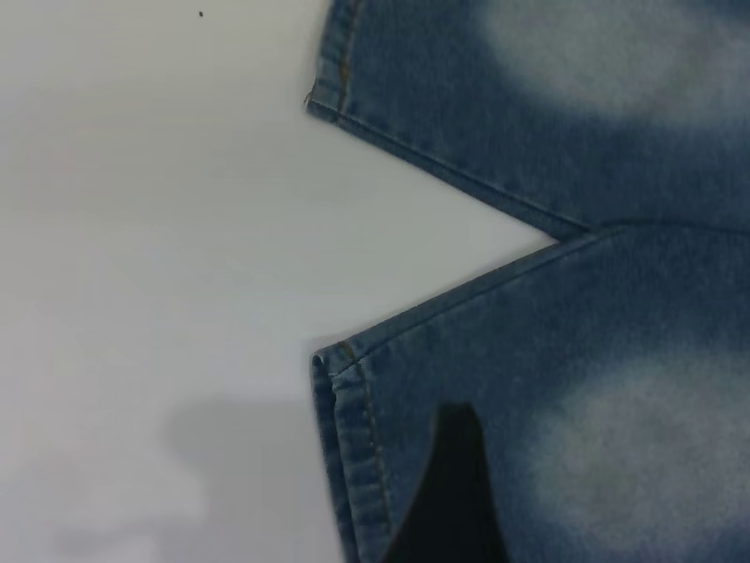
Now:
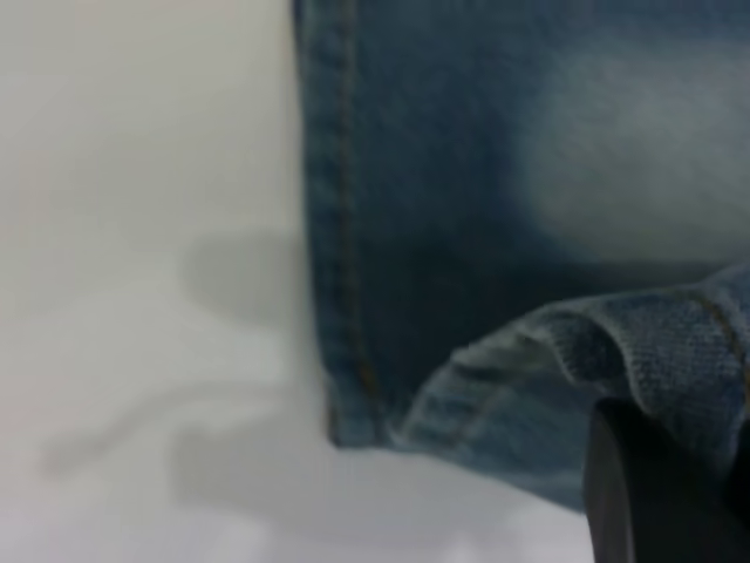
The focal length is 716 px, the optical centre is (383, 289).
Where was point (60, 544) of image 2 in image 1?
[334, 173]
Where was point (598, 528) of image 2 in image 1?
on the gripper
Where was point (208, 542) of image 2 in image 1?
[413, 205]
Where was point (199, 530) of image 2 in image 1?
[410, 198]
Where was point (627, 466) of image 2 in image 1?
on the gripper
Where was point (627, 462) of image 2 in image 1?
on the gripper
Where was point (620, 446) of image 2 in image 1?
on the gripper
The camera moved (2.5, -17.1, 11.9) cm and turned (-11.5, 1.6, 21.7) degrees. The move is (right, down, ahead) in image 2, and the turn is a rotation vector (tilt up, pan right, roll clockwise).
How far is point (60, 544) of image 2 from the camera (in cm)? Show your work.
In image 1: (334, 173)
Lens distortion: small
With the camera's turn undone = (334, 173) rotated by (11.5, -1.6, -21.7) degrees = (242, 54)
Parallax in y = 54 - 544 = -490 px
Pixels from centre = 54 - 289 = -235 px
Depth = (focal length * move down - pixels from centre * move ahead) / parallax = (716 * (-17.1) - (-235) * 11.9) / (-490) = (-12243.6 - (-2796.5)) / (-490) = -9447.1 / (-490) = 19.3 cm
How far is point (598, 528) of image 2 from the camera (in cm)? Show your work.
In image 1: it moves with the camera, so can't triangulate
Depth by eye ~ 12.0 cm
